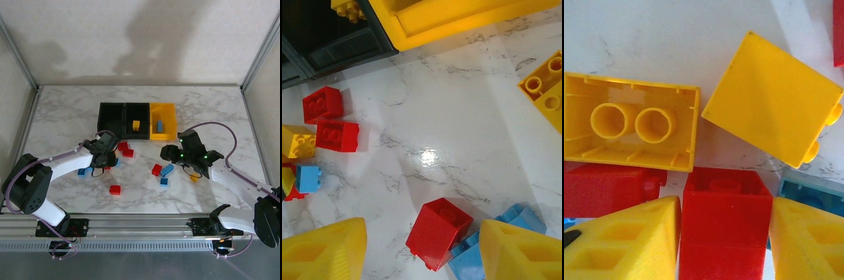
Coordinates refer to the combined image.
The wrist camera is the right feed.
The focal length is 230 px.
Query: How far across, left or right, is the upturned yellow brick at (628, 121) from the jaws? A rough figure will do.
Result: 4cm left, more or less.
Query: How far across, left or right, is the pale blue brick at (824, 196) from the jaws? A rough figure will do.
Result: 4cm right, more or less.
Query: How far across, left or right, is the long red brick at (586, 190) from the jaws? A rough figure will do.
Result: 5cm left, more or less.
